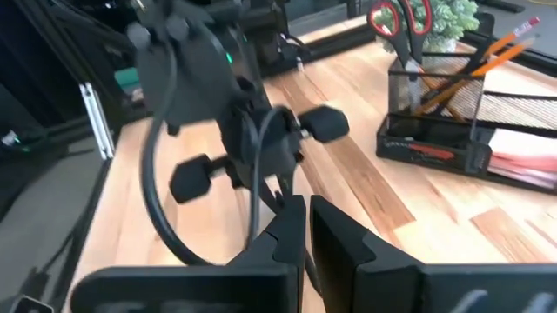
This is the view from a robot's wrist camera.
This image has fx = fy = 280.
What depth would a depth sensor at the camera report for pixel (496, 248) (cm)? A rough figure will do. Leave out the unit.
26

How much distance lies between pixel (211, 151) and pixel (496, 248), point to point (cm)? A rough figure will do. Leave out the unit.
39

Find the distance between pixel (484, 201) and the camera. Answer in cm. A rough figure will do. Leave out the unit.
30

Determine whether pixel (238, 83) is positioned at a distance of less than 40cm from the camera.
Yes.

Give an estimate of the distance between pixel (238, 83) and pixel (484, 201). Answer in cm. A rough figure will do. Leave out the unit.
28

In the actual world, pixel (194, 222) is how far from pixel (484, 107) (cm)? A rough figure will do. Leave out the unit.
40

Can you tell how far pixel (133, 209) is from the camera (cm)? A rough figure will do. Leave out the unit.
41

